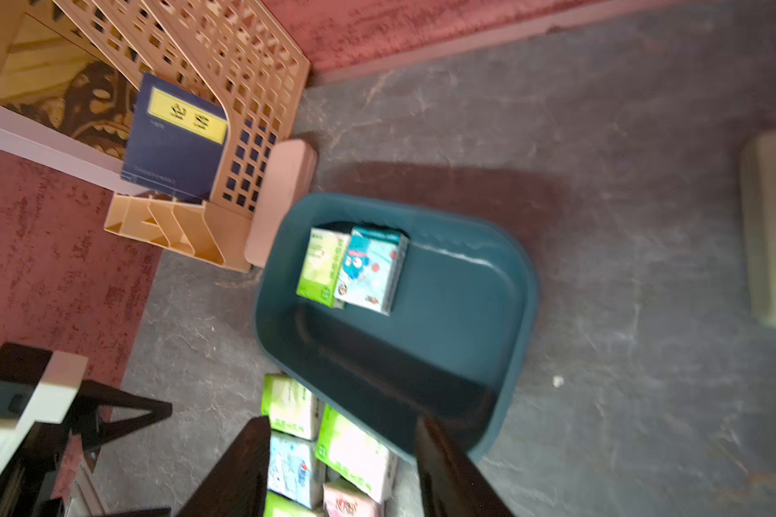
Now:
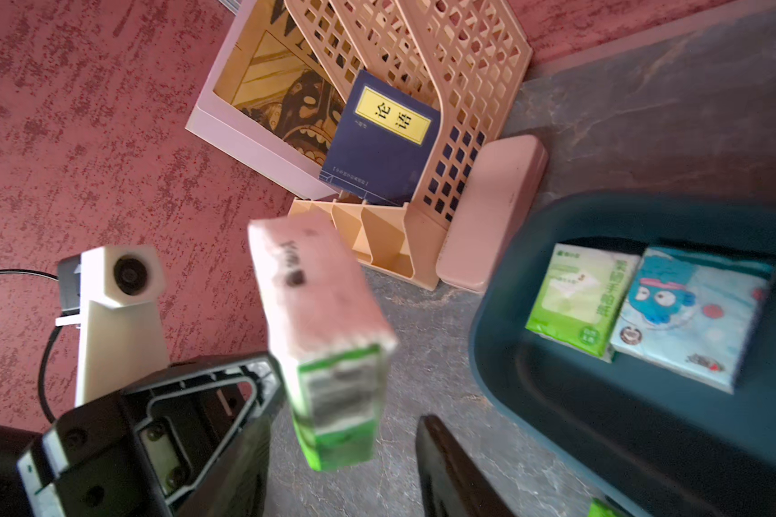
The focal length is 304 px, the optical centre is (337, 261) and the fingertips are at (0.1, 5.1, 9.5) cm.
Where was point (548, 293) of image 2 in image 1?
[307, 266]
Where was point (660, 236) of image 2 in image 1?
[362, 219]
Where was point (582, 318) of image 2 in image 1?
[322, 281]
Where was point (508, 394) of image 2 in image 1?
[282, 345]
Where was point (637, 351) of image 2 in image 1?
[345, 299]
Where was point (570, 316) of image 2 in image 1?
[316, 282]
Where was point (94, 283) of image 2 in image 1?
out of view
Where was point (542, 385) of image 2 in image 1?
[313, 333]
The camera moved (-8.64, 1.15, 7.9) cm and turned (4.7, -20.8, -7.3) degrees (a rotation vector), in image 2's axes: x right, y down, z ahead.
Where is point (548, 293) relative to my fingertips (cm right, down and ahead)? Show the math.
Same point in image 1: (307, 266)
Lens distortion: small
Corrected for the turn = (307, 266) rotated by (-4.7, 20.8, 7.3) degrees = (417, 295)
Shift in x = 417 - 548 = -131 px
Pixels from centre = 417 - 337 = 80 px
Depth = (focal length · move right - pixels from centre · move ahead) / shift = (304 · (-8.64) - 80 · 7.9) / (-131) = (-2626.56 - 632) / (-131) = -3258.56 / (-131) = 24.9 cm
Right of the camera ≈ 17.3 cm
Down from the camera ≈ 2.4 cm
Offset = (right, down, depth) - fingertips = (17.3, 2.4, 24.9) - (0.1, 5.1, 9.5) = (17.2, -2.7, 15.4) cm
Would closing now pinch that exact spot? no
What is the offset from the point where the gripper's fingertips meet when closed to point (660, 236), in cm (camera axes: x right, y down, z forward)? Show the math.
Same point in image 1: (362, 219)
Lens distortion: small
Corrected for the turn = (362, 219) rotated by (-4.7, 20.8, 7.3) degrees = (485, 253)
Shift in x = 485 - 660 = -175 px
Pixels from centre = 485 - 337 = 148 px
Depth = (focal length · move right - pixels from centre · move ahead) / shift = (304 · (-8.64) - 148 · 7.9) / (-175) = (-2626.56 - 1169.2) / (-175) = -3795.76 / (-175) = 21.7 cm
Right of the camera ≈ 23.2 cm
Down from the camera ≈ -1.7 cm
Offset = (right, down, depth) - fingertips = (23.2, -1.7, 21.7) - (0.1, 5.1, 9.5) = (23.1, -6.8, 12.2) cm
Would closing now pinch that exact spot? no
